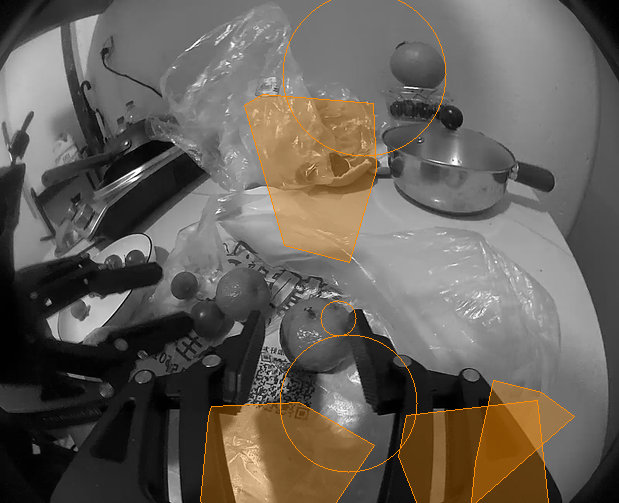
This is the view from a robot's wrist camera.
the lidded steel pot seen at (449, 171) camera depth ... 18.6 centimetres
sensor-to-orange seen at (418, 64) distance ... 25.2 centimetres
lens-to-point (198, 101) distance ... 24.1 centimetres
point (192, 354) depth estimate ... 15.9 centimetres
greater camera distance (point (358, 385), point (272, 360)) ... Point (272, 360)
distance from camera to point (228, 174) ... 33.8 centimetres
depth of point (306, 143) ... 27.1 centimetres
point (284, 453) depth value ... 10.0 centimetres
